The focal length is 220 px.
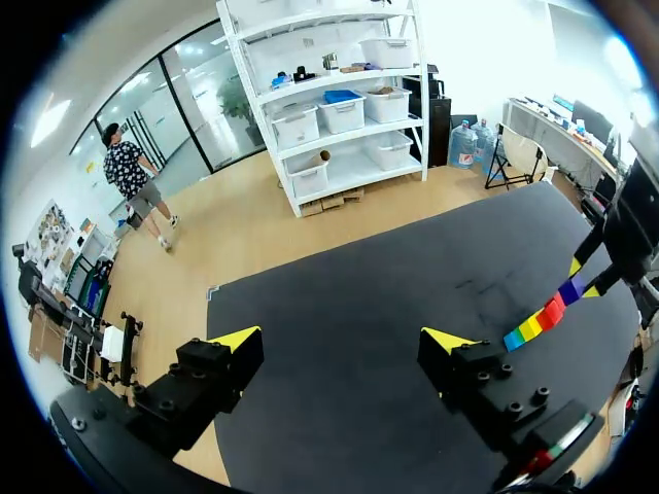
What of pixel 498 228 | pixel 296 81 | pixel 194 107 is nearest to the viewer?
pixel 498 228

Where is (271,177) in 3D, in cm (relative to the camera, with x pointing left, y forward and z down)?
(72.0, 212.7, -78.6)

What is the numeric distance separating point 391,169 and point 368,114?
475 mm

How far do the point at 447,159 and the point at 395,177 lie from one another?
1.937 ft

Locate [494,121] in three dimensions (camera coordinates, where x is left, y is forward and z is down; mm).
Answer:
(-1823, 1703, -1521)

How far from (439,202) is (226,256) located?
1.71m

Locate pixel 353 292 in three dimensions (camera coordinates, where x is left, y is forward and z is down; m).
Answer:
(-0.027, 0.402, 0.077)

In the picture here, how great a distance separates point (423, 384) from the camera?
275 mm

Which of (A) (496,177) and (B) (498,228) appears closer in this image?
(B) (498,228)

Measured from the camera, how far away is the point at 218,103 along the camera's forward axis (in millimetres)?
1931

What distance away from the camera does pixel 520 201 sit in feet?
1.53

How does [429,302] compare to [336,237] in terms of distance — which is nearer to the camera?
[429,302]

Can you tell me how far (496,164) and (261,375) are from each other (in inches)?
85.75

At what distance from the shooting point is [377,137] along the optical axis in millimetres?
1530

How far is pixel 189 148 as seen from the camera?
87.50 inches

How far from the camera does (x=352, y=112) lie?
3.833ft

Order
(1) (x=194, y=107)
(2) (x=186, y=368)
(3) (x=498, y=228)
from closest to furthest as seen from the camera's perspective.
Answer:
(2) (x=186, y=368)
(3) (x=498, y=228)
(1) (x=194, y=107)

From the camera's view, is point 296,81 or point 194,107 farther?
point 194,107

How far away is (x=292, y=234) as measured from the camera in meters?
1.56

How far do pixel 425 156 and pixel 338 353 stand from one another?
65.97 inches

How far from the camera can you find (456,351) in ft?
0.23

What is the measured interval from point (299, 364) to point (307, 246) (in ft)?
3.82

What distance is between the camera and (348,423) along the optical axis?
0.26 meters
